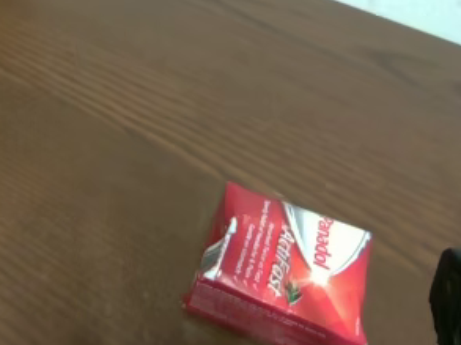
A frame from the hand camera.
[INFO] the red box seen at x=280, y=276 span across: 7.8 cm
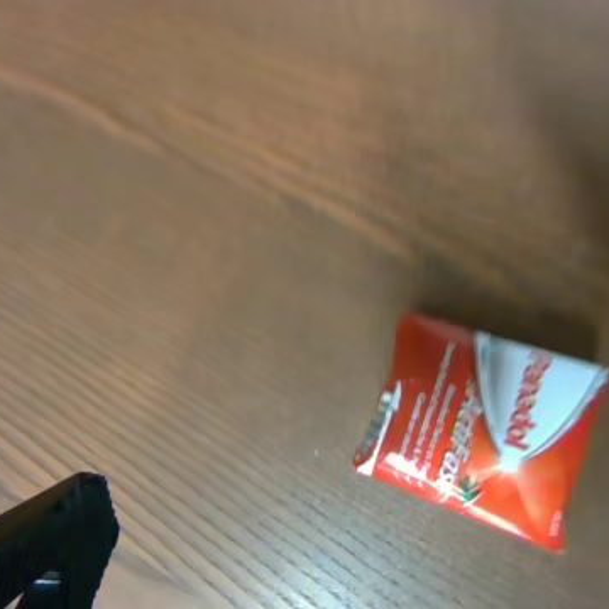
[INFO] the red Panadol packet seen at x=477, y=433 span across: 7.9 cm
